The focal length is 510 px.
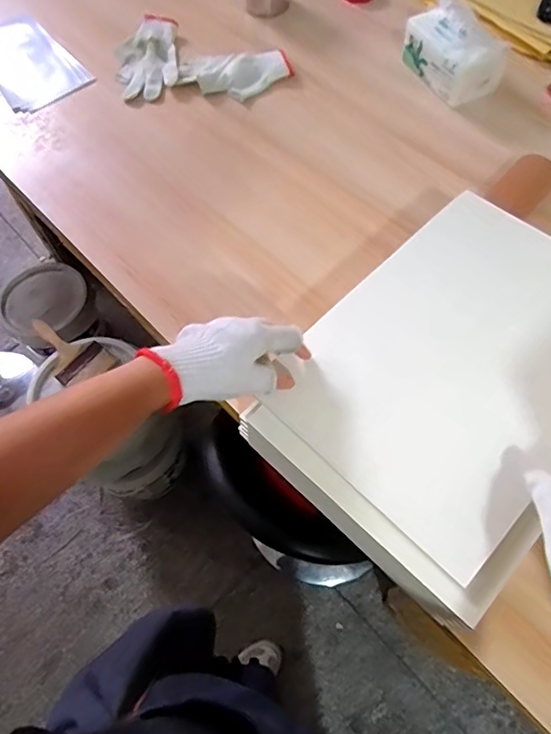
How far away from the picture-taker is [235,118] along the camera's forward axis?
83.0 cm

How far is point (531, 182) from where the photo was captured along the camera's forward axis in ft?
2.32

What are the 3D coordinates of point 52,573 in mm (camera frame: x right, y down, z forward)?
(-568, 526, 1299)

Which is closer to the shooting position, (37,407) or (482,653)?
(37,407)

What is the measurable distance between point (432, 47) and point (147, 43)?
0.49 m

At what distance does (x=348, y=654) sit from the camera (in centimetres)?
119.4

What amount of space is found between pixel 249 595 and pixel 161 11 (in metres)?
1.28

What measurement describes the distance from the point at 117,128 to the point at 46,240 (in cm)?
86.8

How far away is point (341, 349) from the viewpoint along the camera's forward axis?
533 millimetres

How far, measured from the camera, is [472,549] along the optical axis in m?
0.44

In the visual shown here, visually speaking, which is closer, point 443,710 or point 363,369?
point 363,369

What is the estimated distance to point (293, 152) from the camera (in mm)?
805

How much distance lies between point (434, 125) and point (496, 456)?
56.6 cm

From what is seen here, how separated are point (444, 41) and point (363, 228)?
0.34 m

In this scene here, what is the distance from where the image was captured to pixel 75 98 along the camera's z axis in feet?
2.83

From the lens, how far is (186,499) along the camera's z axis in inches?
52.75

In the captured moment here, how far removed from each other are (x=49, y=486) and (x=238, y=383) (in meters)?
0.17

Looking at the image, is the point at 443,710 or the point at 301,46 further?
the point at 443,710

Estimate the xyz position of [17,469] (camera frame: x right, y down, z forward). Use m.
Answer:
(-0.182, 0.072, 0.360)

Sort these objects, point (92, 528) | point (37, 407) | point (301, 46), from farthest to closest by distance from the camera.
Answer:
point (92, 528)
point (301, 46)
point (37, 407)

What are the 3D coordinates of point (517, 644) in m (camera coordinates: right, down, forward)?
(0.219, 0.251, 0.461)

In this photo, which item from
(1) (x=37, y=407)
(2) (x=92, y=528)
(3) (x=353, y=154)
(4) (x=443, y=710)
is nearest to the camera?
(1) (x=37, y=407)

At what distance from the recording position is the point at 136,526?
1332mm
